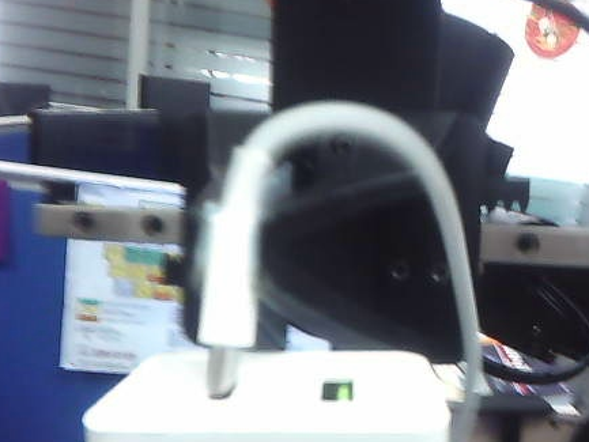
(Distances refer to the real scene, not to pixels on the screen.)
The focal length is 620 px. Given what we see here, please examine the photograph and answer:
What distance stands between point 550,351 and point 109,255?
1.706ft

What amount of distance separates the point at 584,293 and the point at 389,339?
18.7 centimetres

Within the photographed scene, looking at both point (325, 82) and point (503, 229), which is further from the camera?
point (325, 82)

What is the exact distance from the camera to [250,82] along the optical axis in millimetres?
1944

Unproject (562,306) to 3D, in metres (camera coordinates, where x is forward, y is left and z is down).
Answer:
(0.270, -0.121, 0.039)

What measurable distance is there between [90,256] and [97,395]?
16.1 cm

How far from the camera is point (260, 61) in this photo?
1.932m

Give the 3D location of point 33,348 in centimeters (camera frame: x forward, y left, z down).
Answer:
(70.4, 28.6, 14.2)

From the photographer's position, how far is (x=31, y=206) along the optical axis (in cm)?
68.1

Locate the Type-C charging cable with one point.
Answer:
(455, 241)

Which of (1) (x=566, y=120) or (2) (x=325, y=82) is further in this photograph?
(1) (x=566, y=120)

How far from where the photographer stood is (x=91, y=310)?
695 millimetres

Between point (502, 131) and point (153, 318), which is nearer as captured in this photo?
point (153, 318)

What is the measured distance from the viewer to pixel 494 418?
59.82 inches

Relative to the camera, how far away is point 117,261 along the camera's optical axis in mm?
688

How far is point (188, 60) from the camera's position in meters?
1.939

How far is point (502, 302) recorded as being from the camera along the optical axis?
27.0 centimetres

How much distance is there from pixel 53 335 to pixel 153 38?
1406 millimetres

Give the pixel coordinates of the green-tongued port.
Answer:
[336,391]
